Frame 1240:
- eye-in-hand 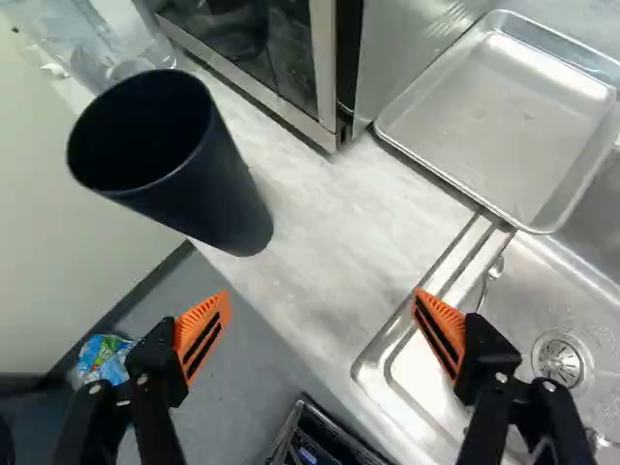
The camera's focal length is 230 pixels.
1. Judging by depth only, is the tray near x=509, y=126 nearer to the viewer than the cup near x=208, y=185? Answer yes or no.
No.
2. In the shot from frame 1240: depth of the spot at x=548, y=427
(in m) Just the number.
0.082
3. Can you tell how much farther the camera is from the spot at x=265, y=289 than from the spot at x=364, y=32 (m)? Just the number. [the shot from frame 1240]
0.089
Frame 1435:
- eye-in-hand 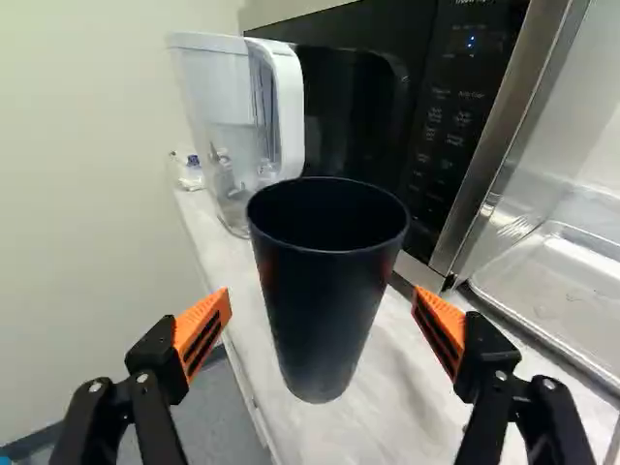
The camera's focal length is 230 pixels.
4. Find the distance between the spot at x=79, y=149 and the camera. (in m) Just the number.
0.476
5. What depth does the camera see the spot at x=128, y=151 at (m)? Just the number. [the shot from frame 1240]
0.160
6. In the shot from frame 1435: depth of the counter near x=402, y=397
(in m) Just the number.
0.185
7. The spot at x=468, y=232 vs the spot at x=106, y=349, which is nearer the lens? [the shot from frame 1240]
spot at x=468, y=232
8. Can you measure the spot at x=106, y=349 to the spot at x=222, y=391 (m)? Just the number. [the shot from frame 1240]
0.562
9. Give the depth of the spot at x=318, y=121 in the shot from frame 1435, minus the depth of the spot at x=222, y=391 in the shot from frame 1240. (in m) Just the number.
-0.535
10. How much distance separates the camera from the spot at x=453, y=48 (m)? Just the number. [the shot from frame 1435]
0.165
